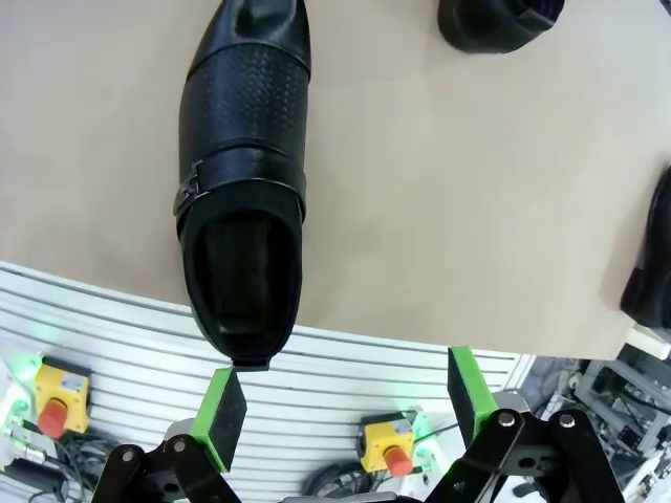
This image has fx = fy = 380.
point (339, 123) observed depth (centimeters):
28.6
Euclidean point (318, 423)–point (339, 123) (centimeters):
46.0
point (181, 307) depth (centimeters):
44.0
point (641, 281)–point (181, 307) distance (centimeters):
66.0
